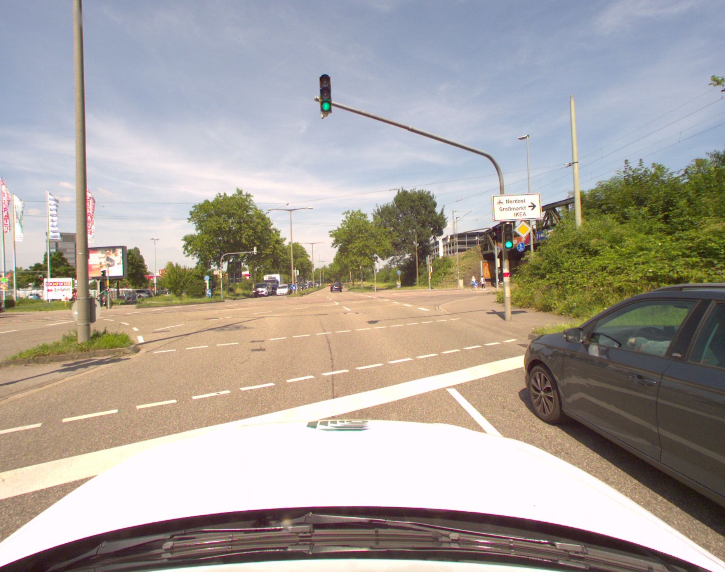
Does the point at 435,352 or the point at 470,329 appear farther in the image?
the point at 470,329

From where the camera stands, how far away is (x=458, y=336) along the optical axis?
9815 mm

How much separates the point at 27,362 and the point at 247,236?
134ft

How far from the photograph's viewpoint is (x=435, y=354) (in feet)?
24.9

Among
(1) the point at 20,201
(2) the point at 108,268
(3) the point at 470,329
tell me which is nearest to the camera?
(3) the point at 470,329

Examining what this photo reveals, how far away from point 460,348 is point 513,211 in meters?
6.42

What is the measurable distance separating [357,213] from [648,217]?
4529cm

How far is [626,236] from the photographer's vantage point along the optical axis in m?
15.6

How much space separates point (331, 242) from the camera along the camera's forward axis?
59842 millimetres

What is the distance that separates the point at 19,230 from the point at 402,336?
1823 inches

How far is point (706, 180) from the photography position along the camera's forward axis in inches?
651

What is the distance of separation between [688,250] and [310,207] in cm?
3656

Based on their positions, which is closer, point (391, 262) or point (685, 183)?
point (685, 183)

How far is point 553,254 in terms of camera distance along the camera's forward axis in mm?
16770

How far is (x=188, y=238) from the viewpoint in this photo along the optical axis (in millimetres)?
44511

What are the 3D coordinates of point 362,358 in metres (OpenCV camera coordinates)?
(-0.04, 1.36, 7.19)

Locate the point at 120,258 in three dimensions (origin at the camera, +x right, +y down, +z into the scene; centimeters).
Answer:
(-2145, -242, 3158)

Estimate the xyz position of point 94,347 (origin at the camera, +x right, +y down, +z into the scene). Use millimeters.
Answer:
(-5703, 1293, 7576)

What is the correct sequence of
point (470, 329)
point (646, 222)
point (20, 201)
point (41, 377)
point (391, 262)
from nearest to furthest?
point (41, 377), point (470, 329), point (646, 222), point (20, 201), point (391, 262)

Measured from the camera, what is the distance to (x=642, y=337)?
310 centimetres

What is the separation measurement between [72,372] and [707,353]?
826cm

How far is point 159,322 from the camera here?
48.8 feet

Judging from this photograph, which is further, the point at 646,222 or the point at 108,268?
the point at 108,268
